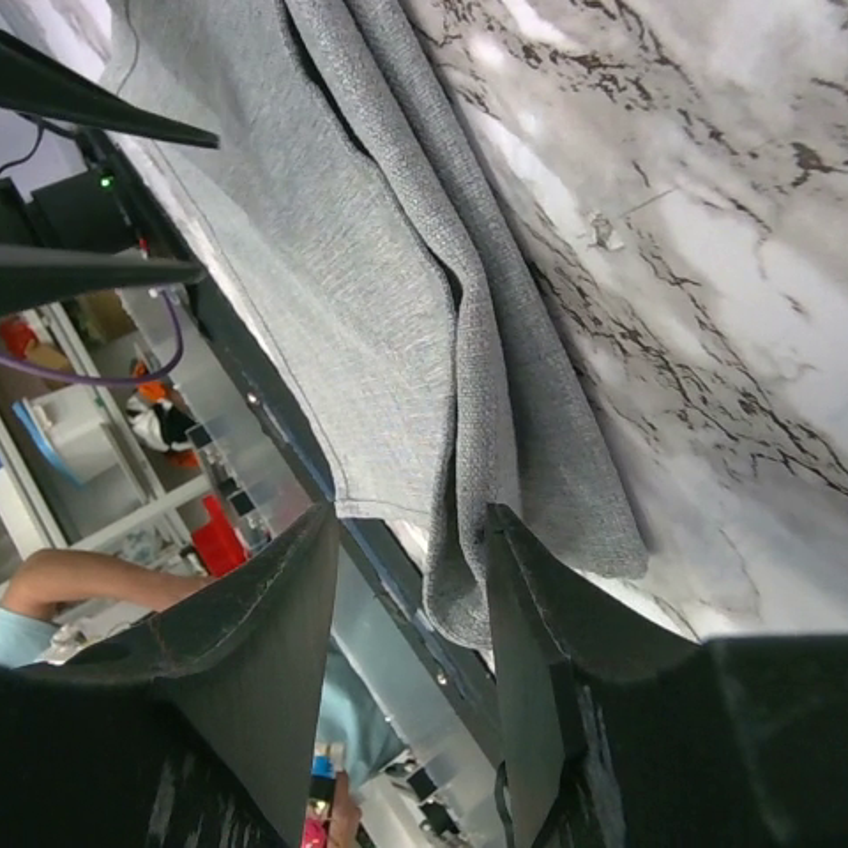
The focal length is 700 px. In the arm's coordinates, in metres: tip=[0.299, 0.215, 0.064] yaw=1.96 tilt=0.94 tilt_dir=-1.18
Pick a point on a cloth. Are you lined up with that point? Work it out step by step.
Cloth: pixel (345, 219)
Where the gripper would land if lowered vertically: (493, 467)
Gap right in the image ≈ -0.102 m
Gap up in the image ≈ 0.003 m
Image right, in the arm's axes = (cos(yaw), sin(yaw)) = (cos(1.96), sin(1.96)) = (-0.379, 0.925)
Image up, in the arm's axes = (-sin(yaw), cos(yaw)) = (-0.925, -0.379)
Move = gap right · image right + gap up · image up = -0.102 · (-0.379, 0.925) + 0.003 · (-0.925, -0.379) = (0.036, -0.095) m
Goal = tip + move = (0.299, 0.215) + (0.036, -0.095) = (0.335, 0.120) m
Distance to move = √(0.036² + (-0.095)²) = 0.102 m
Lined up (within 0.02 m)? 0.102 ≥ 0.02, so no
